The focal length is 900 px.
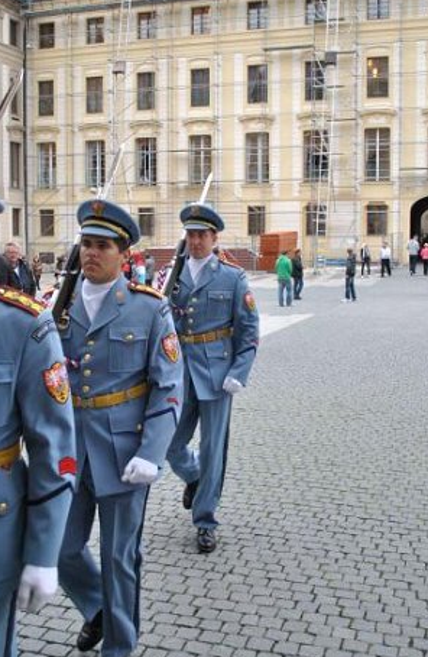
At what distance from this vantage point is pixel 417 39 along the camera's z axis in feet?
142

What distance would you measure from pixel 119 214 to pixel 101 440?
3.32ft

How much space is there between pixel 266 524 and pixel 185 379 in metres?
1.16

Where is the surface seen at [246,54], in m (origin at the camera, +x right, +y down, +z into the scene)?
(1.66, -13.96, 45.36)

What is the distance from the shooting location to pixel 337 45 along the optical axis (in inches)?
1719

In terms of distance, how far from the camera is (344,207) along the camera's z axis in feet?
144

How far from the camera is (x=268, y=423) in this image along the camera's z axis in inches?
367

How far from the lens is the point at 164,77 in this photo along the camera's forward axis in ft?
153

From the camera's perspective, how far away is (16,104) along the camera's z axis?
48.9 metres

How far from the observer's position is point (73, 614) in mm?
4676

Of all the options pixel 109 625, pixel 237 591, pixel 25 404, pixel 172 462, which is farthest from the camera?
pixel 172 462

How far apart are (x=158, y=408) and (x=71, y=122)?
46.3m

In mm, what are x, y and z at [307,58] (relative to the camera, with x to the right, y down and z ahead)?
(4638, -13417, 44386)

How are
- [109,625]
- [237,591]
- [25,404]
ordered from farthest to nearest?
1. [237,591]
2. [109,625]
3. [25,404]

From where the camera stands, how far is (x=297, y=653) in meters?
4.18

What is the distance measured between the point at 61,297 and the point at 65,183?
149 feet

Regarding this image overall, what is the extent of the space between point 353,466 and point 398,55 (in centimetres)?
3947

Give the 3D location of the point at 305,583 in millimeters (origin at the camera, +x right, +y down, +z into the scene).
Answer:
(507, 1411, 5013)

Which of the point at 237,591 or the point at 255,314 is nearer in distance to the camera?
the point at 237,591

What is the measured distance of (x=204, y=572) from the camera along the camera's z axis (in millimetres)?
5198

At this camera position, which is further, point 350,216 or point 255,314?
point 350,216

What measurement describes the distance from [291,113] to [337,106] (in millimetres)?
2350

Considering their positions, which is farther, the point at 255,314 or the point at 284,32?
the point at 284,32
